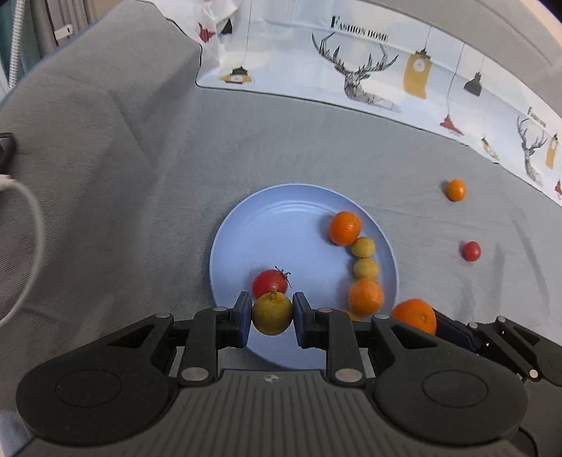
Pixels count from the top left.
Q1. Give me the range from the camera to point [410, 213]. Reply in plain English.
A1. Around 330 millimeters.

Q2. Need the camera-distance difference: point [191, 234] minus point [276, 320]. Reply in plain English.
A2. Looks like 144 millimeters.

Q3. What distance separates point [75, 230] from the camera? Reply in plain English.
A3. 158 millimeters from the camera.

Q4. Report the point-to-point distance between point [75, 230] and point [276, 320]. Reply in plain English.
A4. approx 163 millimeters

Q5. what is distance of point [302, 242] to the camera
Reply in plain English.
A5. The camera is 277 millimeters from point [302, 242].

